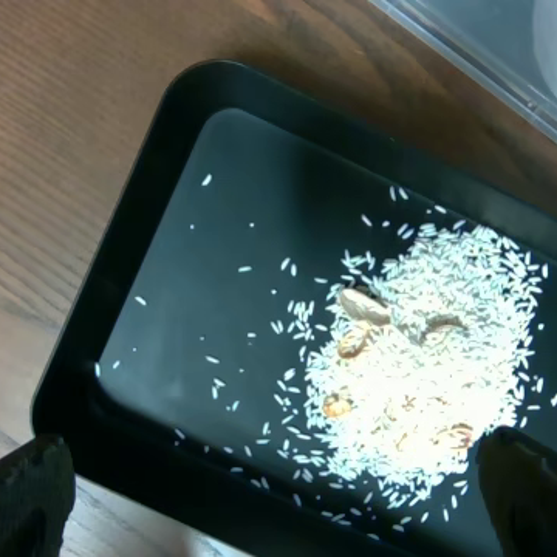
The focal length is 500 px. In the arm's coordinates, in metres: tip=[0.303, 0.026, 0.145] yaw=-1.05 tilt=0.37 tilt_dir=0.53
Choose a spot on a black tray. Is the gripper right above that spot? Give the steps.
Black tray: pixel (304, 169)
Spot straight below the gripper: (270, 321)
Gap right in the picture ≈ 0.015 m
Gap up in the picture ≈ 0.074 m
Picture right, in the arm's axes = (cos(yaw), sin(yaw)) = (cos(-1.05), sin(-1.05)) = (0.498, -0.867)
Picture up, in the arm's axes = (-sin(yaw), cos(yaw)) = (0.867, 0.498)
Move = gap right * picture right + gap up * picture up = 0.015 * (0.498, -0.867) + 0.074 * (0.867, 0.498) = (0.072, 0.024) m
Goal = tip + move = (0.303, 0.026) + (0.072, 0.024) = (0.375, 0.050) m
Distance to move = sqrt(0.072^2 + 0.024^2) = 0.076 m
Lined up (within 0.02 m)? 0.076 >= 0.02, so no
